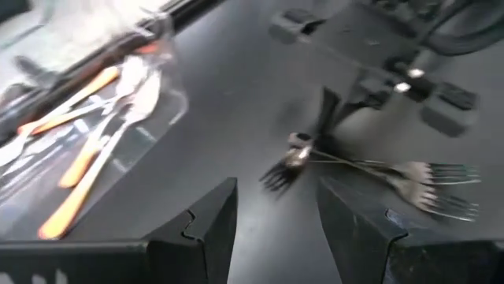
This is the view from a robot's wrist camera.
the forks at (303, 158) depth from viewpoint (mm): 268
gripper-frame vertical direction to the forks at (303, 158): down
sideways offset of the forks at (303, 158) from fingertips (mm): right: 41
